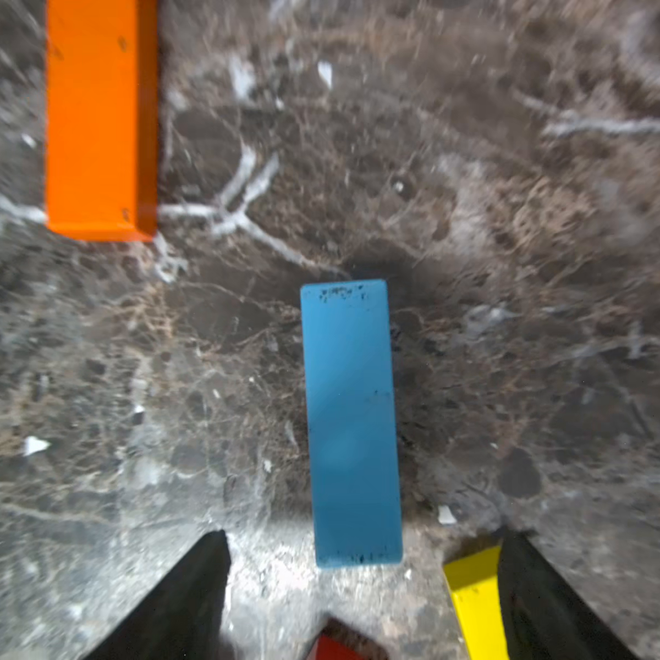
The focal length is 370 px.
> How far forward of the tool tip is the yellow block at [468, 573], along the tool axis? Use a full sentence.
Projected onto the approach axis, the distance from the fingertips to the yellow block at [468, 573] comes to 0.7 in.
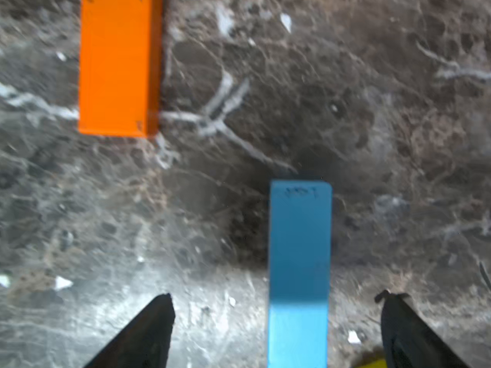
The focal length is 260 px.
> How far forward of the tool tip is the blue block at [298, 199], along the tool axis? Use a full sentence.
Projected onto the approach axis, the distance from the fingertips to the blue block at [298, 199] comes to 1.4 in.
